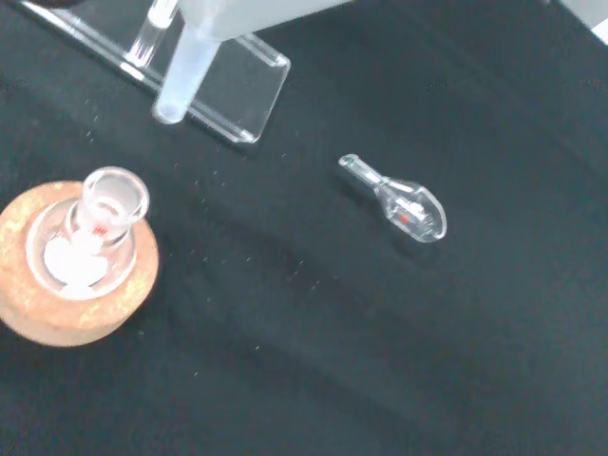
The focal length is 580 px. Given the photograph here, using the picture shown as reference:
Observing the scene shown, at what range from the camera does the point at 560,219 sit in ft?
2.046

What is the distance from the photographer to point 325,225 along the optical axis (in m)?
0.430

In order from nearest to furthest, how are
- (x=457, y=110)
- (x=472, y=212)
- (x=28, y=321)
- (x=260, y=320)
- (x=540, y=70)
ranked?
(x=28, y=321) → (x=260, y=320) → (x=472, y=212) → (x=457, y=110) → (x=540, y=70)

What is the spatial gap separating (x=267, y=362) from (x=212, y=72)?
21.4 centimetres

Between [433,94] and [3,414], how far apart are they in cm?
46.7

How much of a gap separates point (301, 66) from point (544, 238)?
303 millimetres

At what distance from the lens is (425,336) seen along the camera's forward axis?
1.449ft

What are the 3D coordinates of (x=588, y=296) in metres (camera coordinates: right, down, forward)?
(0.285, 0.069, 0.592)

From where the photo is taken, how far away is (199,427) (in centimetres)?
31.8

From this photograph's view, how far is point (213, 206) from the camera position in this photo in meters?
0.381

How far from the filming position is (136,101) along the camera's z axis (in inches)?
14.97

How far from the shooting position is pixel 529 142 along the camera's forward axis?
0.653m

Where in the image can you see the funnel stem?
(181, 82)

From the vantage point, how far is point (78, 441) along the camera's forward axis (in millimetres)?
283

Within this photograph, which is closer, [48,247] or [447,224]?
[48,247]

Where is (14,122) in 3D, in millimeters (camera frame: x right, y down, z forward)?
(-164, -60, 329)

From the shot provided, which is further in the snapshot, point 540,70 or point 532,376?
point 540,70

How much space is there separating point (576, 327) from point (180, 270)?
0.399 m
